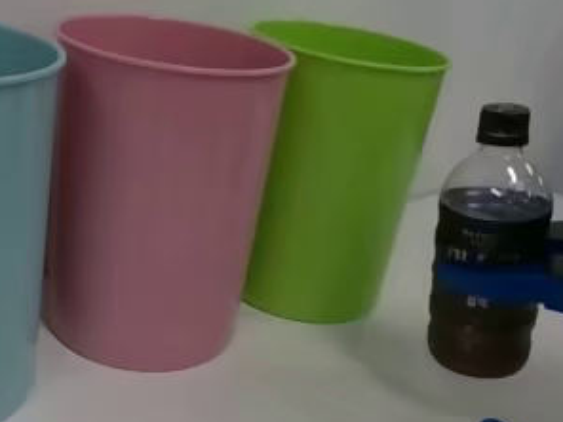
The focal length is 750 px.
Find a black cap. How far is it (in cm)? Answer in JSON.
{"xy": [493, 122], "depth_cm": 49.6}
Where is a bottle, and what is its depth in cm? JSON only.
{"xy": [495, 202], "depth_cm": 47.9}
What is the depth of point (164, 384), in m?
0.502
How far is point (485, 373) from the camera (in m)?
0.557
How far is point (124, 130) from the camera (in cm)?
44.7
